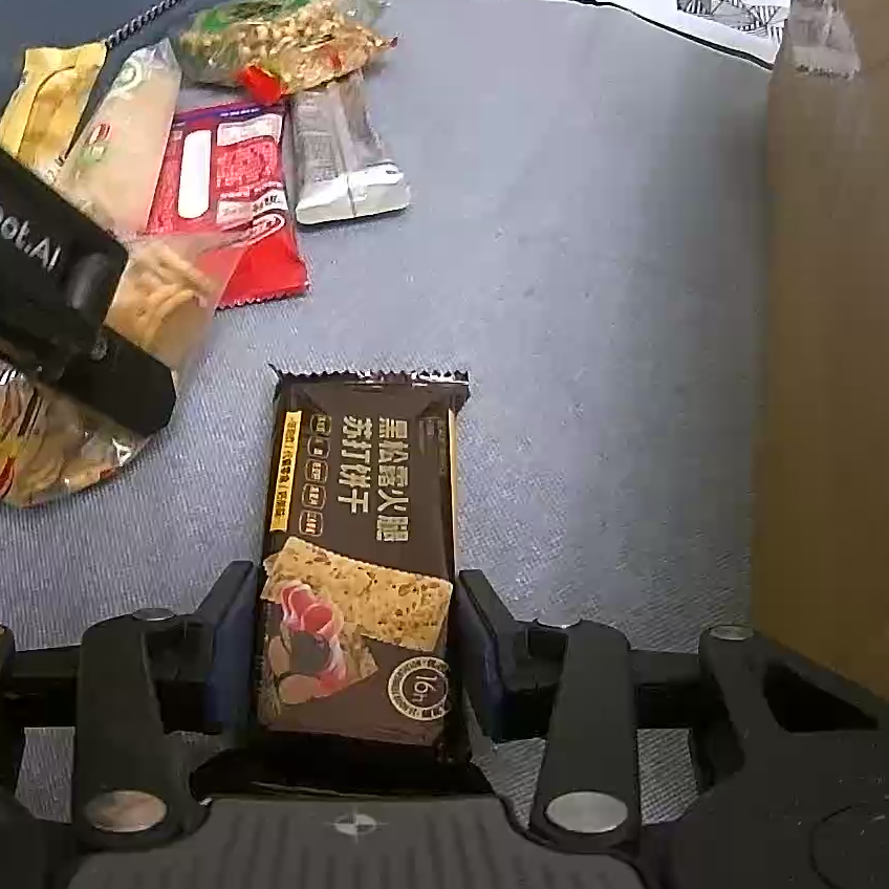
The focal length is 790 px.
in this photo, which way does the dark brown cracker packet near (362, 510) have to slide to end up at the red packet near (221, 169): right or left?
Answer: left
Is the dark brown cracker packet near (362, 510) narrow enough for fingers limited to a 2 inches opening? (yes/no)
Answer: yes
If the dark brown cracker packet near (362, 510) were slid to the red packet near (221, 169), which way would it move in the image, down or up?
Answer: up
